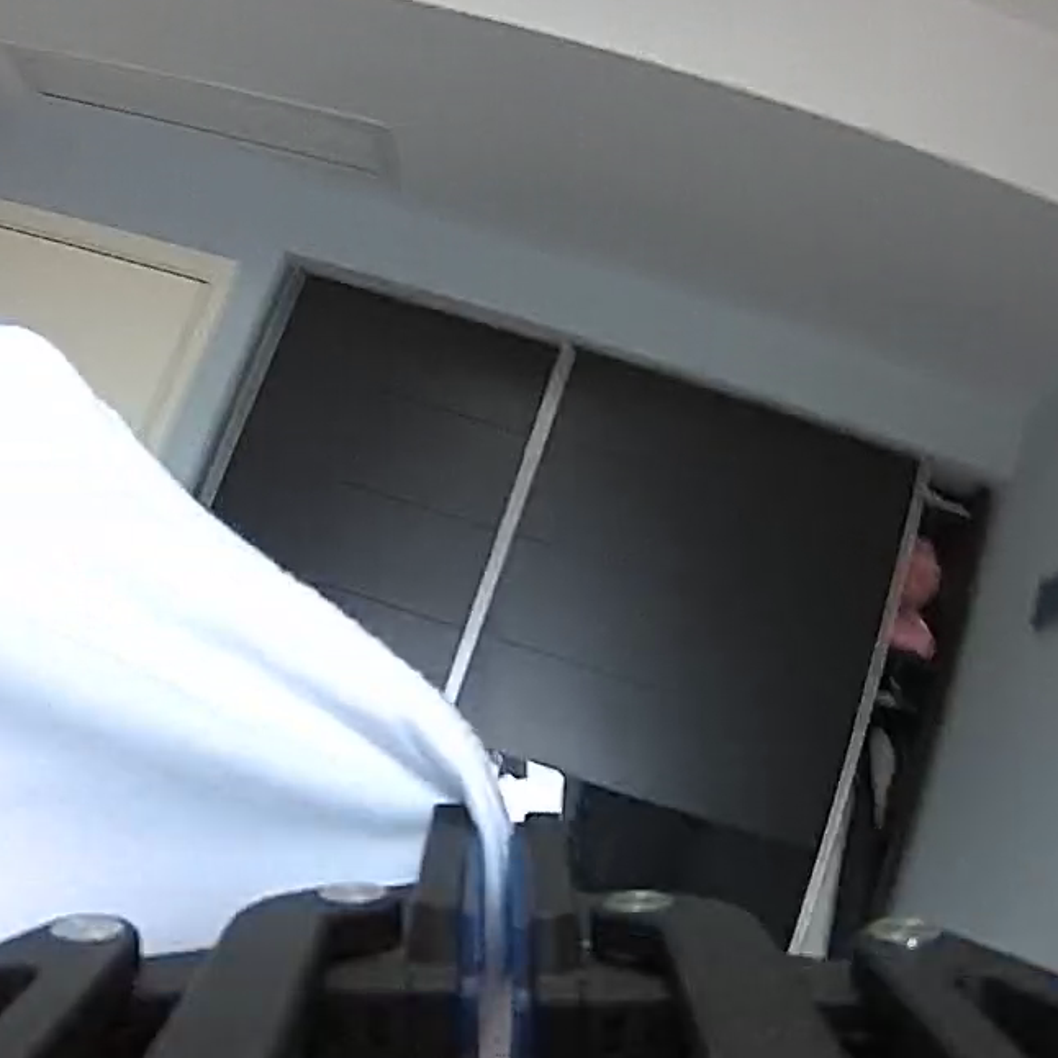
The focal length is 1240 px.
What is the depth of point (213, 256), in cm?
290.1
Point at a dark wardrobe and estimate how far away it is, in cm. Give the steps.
Location: (647, 578)
Edges: (213, 495), (868, 708)
Apparent size = sqrt((868 - 213)**2 + (708 - 495)**2) = 689 px
Actual size ~ 158.2 cm
Depth = focal length * actual size / apparent size = 1240 * 158.2 / 689 = 284.7 cm
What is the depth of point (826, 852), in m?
2.634
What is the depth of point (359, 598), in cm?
275.8
